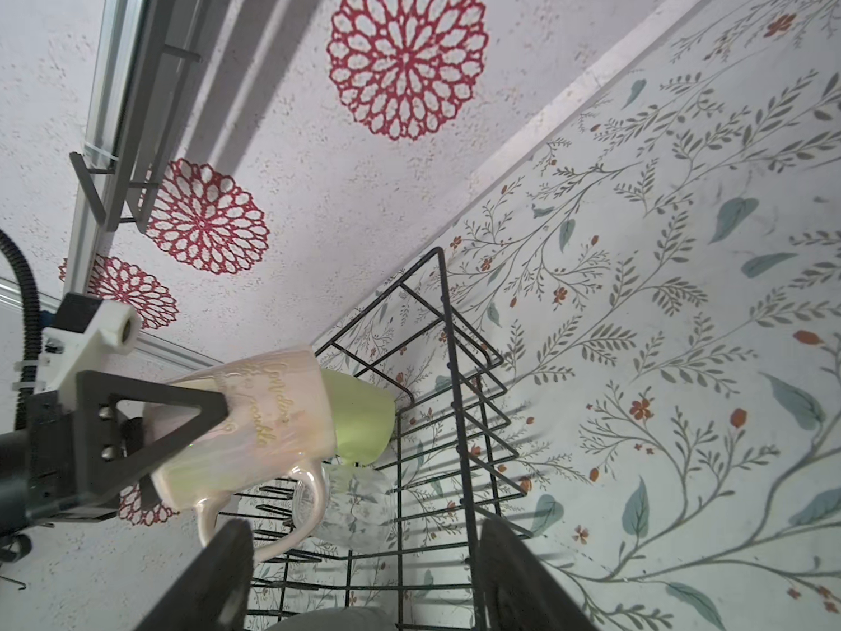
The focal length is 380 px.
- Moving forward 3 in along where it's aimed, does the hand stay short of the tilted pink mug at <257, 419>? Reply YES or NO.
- YES
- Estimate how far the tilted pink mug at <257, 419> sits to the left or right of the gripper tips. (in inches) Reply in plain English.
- Measured left/right from the fingertips, the tilted pink mug at <257, 419> sits 2.8 in to the left.
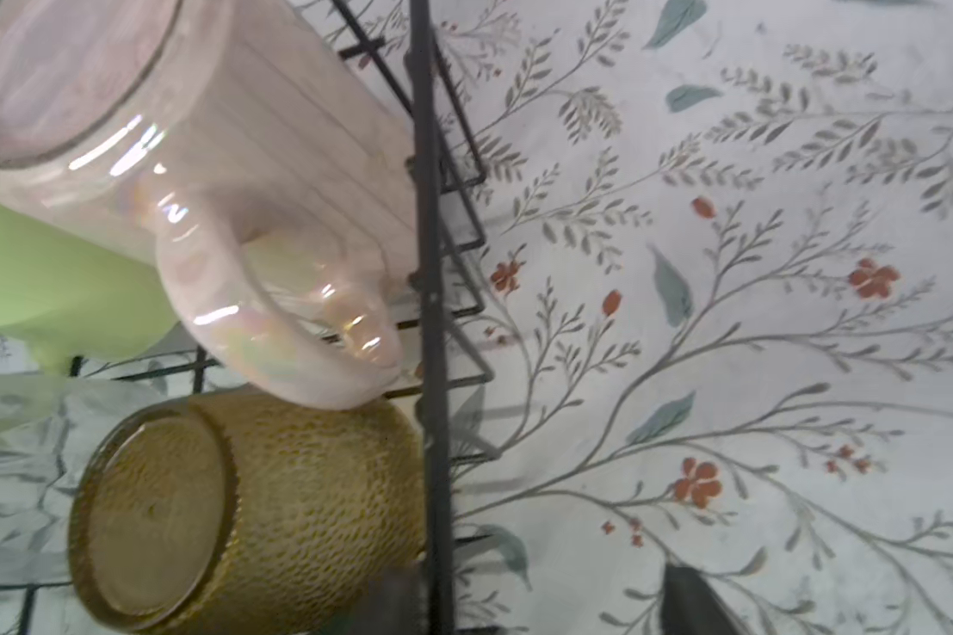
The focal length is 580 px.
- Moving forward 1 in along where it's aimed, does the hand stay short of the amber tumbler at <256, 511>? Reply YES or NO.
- YES
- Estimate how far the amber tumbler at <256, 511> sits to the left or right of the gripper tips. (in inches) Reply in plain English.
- Measured left/right from the fingertips, the amber tumbler at <256, 511> sits 2.8 in to the left.
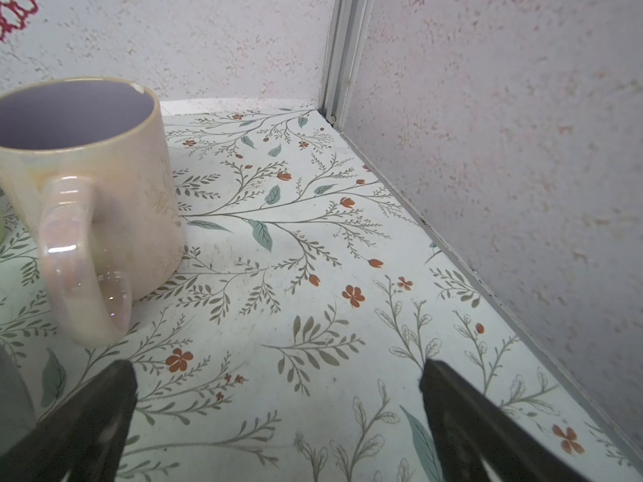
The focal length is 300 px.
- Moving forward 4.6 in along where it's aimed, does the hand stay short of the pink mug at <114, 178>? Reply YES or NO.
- NO
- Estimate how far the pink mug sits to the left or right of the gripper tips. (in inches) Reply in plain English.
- Measured left/right from the fingertips, the pink mug sits 3.2 in to the left.
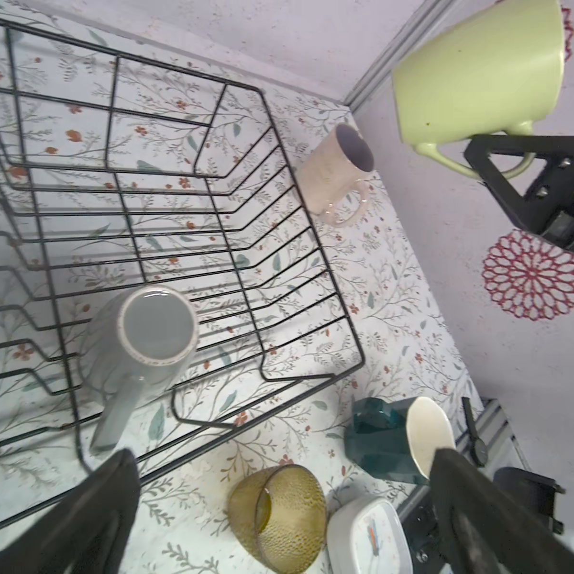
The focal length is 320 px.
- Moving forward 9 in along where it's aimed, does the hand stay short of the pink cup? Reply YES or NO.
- YES
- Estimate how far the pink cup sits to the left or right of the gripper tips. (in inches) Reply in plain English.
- Measured left/right from the fingertips, the pink cup sits 2.2 in to the right.
